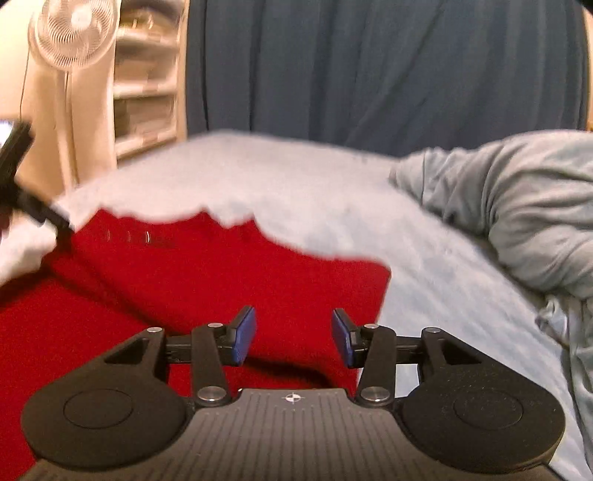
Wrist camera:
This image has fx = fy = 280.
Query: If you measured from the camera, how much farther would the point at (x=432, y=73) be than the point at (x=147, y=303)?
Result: About 0.644 meters
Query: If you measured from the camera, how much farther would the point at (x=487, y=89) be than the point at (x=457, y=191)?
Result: About 0.308 meters
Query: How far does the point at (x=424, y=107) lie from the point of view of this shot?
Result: About 0.970 meters
